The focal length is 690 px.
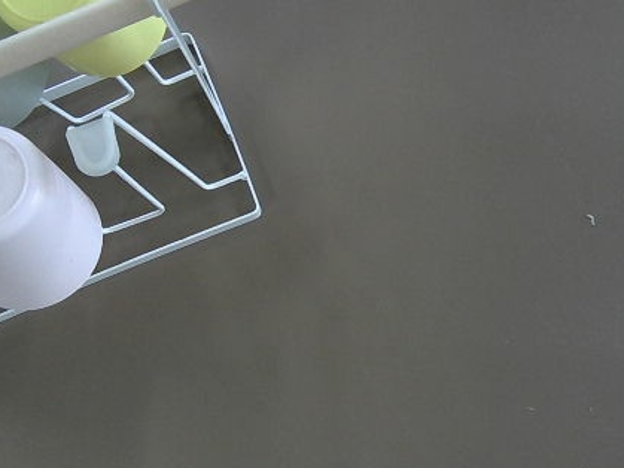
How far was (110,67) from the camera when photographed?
1.031 ft

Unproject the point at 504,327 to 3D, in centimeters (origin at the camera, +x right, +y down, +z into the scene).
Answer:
(11.9, 5.8, 43.0)

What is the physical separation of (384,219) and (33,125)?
0.238 m

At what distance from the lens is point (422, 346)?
1.408 feet

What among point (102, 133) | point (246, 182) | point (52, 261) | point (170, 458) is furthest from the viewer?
point (246, 182)

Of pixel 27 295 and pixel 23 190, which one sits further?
pixel 27 295

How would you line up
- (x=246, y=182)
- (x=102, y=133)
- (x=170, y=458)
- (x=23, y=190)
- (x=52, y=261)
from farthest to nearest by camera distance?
(x=246, y=182) > (x=170, y=458) > (x=102, y=133) > (x=52, y=261) > (x=23, y=190)

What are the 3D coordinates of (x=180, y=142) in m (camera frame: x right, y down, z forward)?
(-0.085, -0.060, 0.451)

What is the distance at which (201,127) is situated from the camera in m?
0.453

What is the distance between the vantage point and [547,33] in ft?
1.516

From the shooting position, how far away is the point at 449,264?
43.8 centimetres

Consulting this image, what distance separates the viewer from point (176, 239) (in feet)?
1.451

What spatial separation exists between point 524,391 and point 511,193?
124 millimetres

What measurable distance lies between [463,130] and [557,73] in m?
0.073

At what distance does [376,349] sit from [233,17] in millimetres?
239

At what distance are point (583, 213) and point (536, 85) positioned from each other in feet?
0.292

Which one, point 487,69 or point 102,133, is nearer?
point 102,133

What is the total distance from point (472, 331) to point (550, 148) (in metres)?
0.129

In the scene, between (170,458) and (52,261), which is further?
(170,458)

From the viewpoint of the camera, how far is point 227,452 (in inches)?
16.54

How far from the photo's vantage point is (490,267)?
437 mm

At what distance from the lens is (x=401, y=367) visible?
42.7cm

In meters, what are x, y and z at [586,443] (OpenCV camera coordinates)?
(0.165, 0.126, 0.418)
